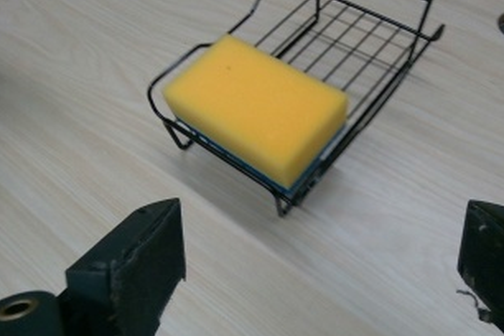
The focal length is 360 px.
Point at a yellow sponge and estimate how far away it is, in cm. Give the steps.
Location: (269, 112)
Endpoints: (226, 148), (282, 63)
Size in pixels = √((282 − 226)² + (148 − 63)²) = 102 px
Physical size ≈ 7.2 cm
Distance = focal length × physical size / size in pixels = 360 × 7.2 / 102 = 25.4 cm
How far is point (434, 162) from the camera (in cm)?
28.1
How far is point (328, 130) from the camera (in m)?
0.234
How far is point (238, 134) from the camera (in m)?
0.227
